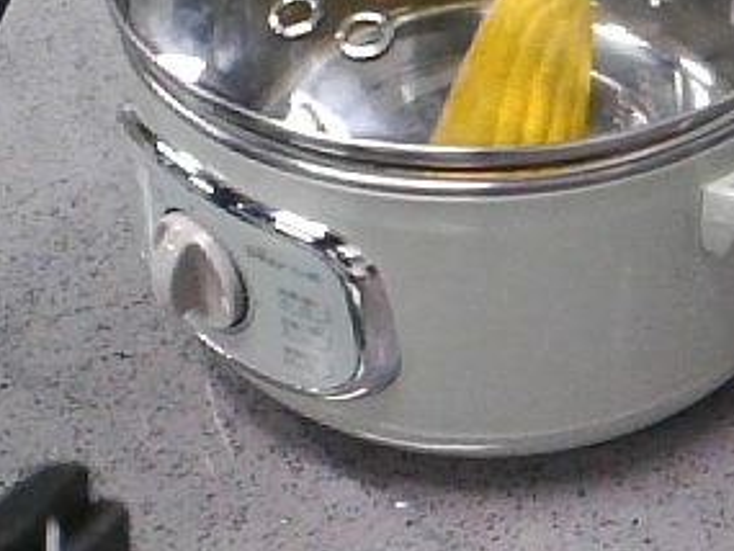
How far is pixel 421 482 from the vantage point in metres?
0.430

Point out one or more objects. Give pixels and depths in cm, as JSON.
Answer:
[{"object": "pot", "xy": [488, 281], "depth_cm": 34.9}]

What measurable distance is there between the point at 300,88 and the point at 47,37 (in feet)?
0.717

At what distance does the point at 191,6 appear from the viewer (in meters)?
0.431

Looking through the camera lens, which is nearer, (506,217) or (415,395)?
(506,217)

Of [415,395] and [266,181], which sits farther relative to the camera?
[415,395]

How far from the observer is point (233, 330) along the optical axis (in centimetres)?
39.0

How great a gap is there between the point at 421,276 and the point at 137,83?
0.112 m

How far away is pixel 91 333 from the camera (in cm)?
49.5

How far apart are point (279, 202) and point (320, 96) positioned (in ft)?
0.430

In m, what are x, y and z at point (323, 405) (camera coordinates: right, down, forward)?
(-0.013, 0.041, 0.404)

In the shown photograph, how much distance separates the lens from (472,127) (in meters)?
0.414

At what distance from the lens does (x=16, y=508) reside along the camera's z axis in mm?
105

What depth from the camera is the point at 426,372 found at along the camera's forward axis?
0.376 m

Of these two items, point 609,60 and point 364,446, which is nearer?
point 364,446

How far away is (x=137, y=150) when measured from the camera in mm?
396

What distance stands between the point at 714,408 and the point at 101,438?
214 mm

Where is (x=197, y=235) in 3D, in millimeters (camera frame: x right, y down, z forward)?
(-49, -12, 376)
